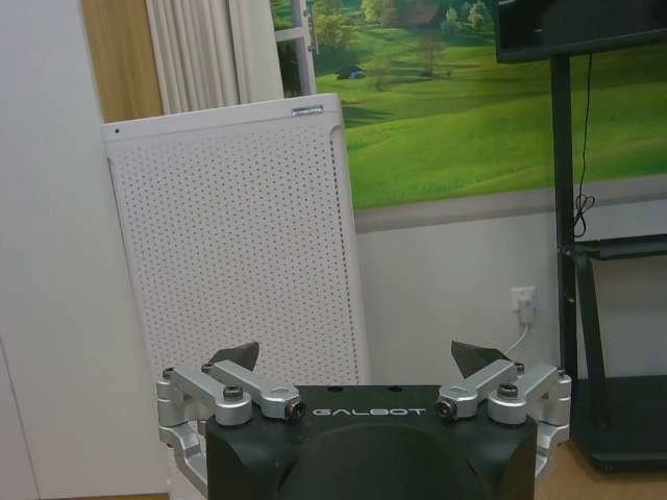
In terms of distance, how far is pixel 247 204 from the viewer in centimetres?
93.5

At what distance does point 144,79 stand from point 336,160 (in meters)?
0.698

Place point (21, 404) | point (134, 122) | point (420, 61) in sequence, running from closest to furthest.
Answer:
point (134, 122) < point (21, 404) < point (420, 61)

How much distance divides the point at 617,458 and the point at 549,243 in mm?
676

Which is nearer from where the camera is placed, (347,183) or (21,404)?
(347,183)

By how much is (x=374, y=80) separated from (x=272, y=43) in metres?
0.351

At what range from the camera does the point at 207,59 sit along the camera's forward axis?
4.111 ft

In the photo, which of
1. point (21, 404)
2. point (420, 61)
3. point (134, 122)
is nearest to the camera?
point (134, 122)

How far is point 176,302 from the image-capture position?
0.987 meters

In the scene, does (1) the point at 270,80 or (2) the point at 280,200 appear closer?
(2) the point at 280,200

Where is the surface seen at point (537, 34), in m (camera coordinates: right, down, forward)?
(0.546, -0.601, 1.102)

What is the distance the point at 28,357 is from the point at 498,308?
4.782ft

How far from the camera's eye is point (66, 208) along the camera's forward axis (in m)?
1.007

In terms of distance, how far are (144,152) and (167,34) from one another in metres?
0.557

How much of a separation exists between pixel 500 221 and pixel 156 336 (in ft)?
3.738

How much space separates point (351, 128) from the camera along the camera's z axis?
55.05 inches

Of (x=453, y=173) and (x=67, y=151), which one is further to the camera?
(x=453, y=173)

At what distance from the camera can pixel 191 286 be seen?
97.8 cm

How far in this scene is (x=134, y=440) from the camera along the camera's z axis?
110.3cm

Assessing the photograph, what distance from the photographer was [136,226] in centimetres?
96.4

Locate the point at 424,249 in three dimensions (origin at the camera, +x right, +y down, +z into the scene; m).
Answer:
(0.316, -0.025, 1.460)

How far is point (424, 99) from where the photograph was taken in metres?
1.374

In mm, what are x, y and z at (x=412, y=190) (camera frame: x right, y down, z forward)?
(266, -231, 1427)
